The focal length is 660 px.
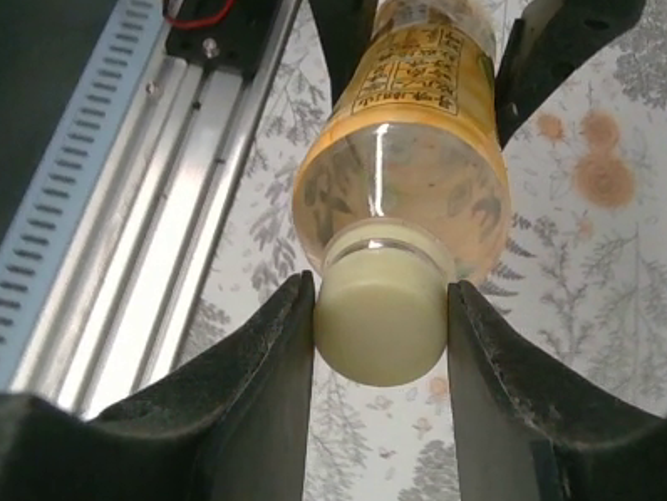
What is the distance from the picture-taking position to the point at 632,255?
0.448 meters

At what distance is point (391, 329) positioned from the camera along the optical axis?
5.50 inches

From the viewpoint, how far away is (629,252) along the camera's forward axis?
1.473 feet

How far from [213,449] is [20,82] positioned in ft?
1.617

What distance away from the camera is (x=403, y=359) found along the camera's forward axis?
0.472 ft

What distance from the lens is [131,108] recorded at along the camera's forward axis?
480mm

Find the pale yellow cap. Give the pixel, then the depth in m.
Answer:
[379,324], 0.140 m

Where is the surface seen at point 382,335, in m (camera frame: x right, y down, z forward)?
(0.011, 0.018, 0.141)

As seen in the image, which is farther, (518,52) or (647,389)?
(647,389)

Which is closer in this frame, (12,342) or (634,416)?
(634,416)

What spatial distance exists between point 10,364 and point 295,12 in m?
0.319

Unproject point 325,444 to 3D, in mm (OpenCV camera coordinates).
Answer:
(-4, 117, 407)

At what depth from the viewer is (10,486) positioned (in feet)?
0.124

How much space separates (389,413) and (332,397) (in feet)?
0.120

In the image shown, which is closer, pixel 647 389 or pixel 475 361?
pixel 475 361

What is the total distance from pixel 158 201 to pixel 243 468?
400 millimetres

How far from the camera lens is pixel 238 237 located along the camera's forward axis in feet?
1.476

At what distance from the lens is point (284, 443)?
0.344 ft
